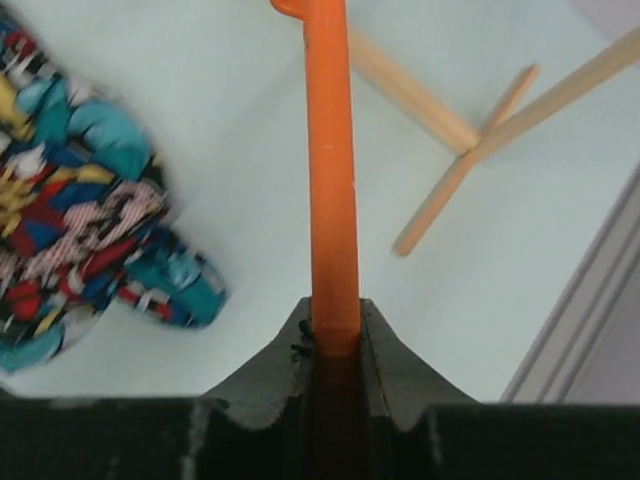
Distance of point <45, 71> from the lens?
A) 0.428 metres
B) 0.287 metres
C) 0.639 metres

A

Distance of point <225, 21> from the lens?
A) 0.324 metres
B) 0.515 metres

B

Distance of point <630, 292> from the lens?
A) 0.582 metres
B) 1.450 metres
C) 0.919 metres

A

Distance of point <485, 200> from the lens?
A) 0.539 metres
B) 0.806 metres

A

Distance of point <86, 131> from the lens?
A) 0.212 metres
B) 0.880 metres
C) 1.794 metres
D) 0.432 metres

D

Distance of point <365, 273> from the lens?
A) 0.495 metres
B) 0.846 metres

A

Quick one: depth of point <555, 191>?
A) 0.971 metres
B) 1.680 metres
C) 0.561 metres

C

